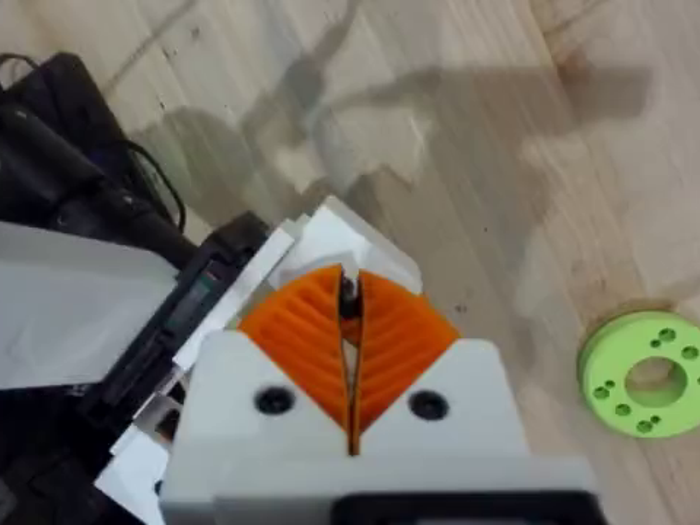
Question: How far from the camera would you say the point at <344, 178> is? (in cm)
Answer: 37.3

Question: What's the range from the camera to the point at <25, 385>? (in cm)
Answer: 18.4

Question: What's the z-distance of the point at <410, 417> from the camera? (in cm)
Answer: 11.4

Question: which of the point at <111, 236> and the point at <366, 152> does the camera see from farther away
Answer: point at <366, 152>

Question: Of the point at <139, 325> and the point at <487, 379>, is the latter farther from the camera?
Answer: No

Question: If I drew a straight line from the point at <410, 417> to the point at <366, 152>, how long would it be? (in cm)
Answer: 27.4

